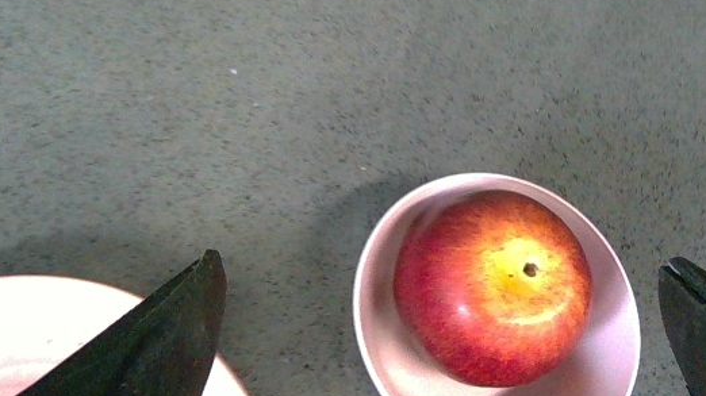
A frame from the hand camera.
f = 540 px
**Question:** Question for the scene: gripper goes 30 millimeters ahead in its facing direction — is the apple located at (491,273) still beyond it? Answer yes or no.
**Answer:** yes

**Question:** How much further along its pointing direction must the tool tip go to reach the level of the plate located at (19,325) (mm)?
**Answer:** ~77 millimeters

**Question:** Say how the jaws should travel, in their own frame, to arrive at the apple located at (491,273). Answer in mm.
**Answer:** right by 29 millimeters, down by 63 millimeters and forward by 71 millimeters

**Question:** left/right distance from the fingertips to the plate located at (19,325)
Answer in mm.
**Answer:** left by 158 millimeters

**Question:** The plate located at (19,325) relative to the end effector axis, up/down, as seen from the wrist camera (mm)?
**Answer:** down by 97 millimeters

